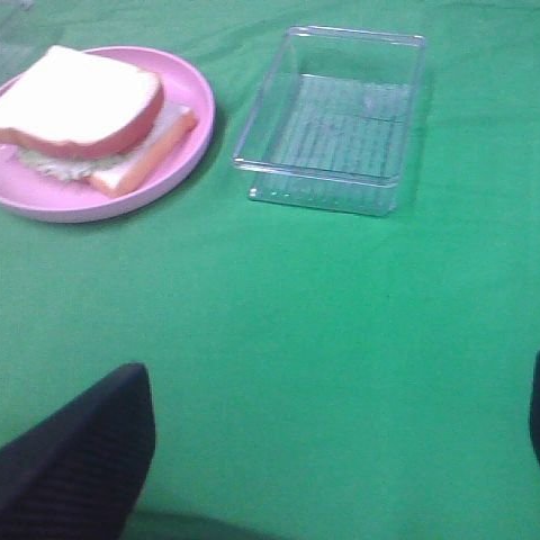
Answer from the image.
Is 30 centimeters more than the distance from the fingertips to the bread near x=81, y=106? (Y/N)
N
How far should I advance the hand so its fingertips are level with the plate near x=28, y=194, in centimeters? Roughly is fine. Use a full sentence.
Projected onto the approach axis, the distance from the fingertips to the plate near x=28, y=194 comes to 35 centimeters.
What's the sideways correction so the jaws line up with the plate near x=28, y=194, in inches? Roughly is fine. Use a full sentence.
The lateral shift required before the jaws line up with the plate near x=28, y=194 is 9 inches to the left.
